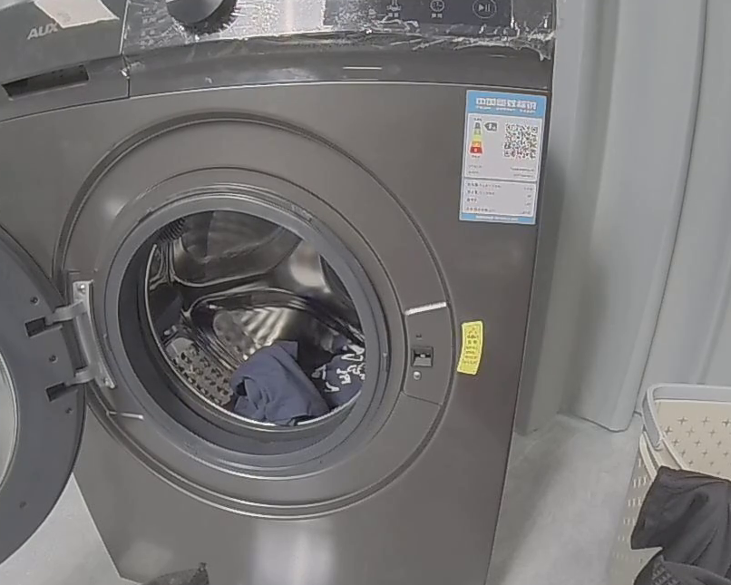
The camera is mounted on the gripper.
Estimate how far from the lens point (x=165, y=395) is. roughly 22.4 inches
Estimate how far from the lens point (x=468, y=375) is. roughly 18.0 inches
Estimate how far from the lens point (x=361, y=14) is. roughly 14.2 inches
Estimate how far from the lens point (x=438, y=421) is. roughly 19.0 inches
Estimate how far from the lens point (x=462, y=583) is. roughly 22.0 inches
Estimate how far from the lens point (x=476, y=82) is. roughly 14.6 inches
